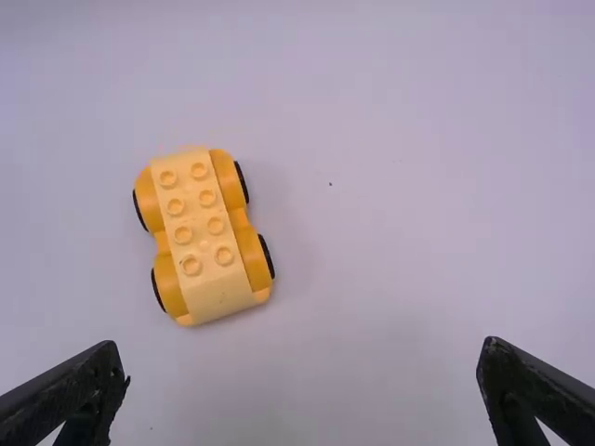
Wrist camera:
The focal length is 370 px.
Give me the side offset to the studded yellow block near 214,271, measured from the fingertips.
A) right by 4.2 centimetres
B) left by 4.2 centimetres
B
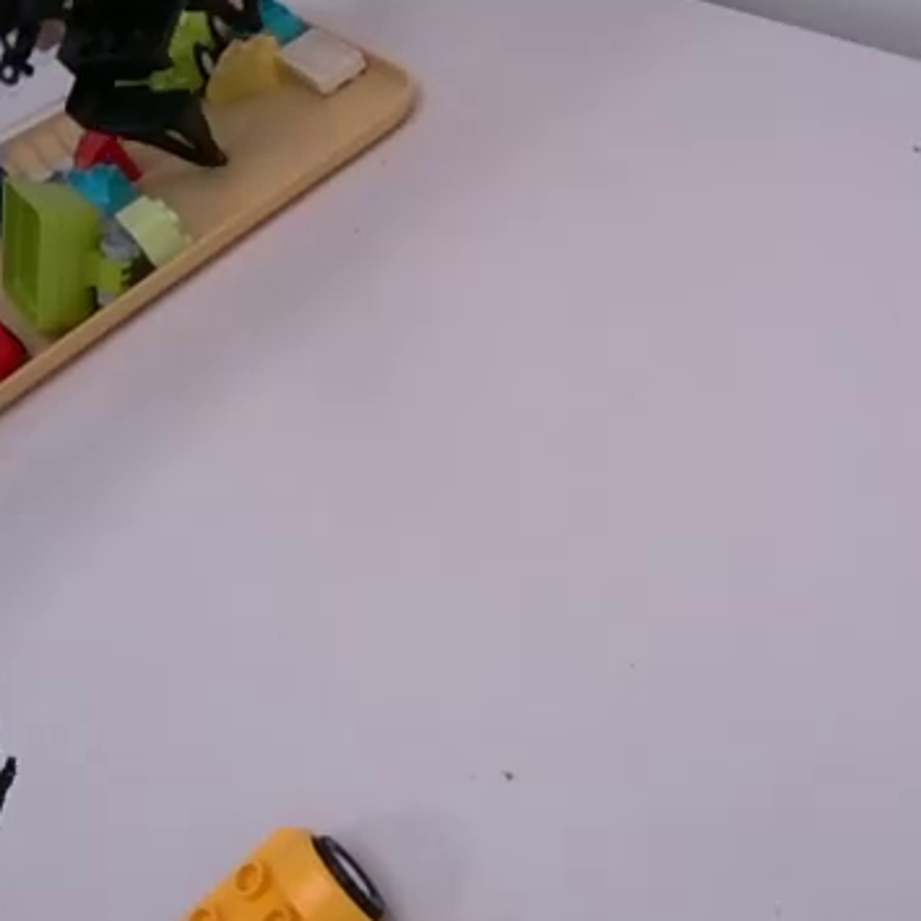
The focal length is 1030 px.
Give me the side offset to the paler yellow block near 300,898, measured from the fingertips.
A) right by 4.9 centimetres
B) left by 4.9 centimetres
B
